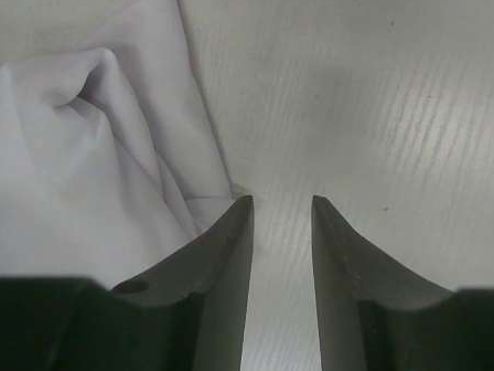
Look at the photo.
Prompt: how far ahead of the gripper tips is the white garment @ (76, 162) along its axis
(Unit: cm) Leave out the unit.
Response: 5.4

Prompt: In this wrist-cam shot, is the white garment @ (76, 162) on the left or the right side of the fingers?
Response: left

